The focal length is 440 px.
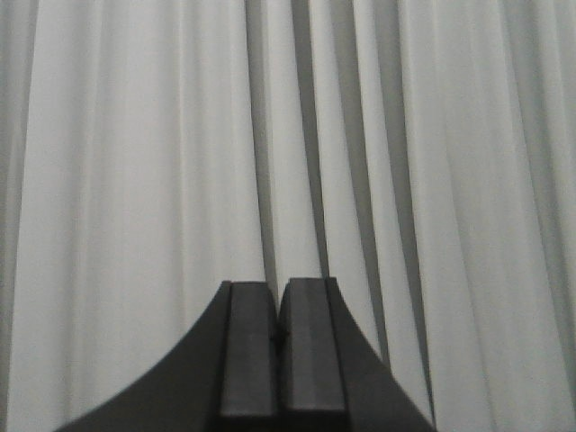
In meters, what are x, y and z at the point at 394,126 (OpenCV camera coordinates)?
(0.217, -0.134, 0.822)

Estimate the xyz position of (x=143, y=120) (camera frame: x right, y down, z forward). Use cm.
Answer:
(-25.5, -15.2, 85.8)

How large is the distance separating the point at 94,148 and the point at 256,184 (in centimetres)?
31.7

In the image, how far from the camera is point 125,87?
86.7cm

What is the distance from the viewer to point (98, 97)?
2.833 ft

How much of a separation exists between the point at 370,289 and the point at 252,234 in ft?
0.754

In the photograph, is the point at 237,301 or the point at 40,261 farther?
the point at 40,261

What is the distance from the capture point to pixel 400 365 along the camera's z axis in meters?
0.750

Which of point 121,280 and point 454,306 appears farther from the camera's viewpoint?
point 121,280

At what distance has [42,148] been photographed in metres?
0.841

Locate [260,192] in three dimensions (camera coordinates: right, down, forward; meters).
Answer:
(-0.031, -0.013, 0.842)

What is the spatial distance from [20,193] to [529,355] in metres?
0.959

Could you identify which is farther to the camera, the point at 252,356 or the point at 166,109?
the point at 166,109

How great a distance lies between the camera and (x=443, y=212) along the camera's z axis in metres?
0.775

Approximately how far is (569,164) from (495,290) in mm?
255

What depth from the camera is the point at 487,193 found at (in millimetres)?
795

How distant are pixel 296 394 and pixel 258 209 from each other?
2.496 feet

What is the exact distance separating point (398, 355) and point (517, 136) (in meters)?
0.432

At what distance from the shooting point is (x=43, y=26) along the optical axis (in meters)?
0.861

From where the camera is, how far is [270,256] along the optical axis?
2.669ft

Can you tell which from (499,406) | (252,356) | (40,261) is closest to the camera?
(252,356)

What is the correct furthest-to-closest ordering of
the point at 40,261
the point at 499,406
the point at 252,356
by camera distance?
the point at 40,261 → the point at 499,406 → the point at 252,356

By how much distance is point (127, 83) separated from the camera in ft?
2.843
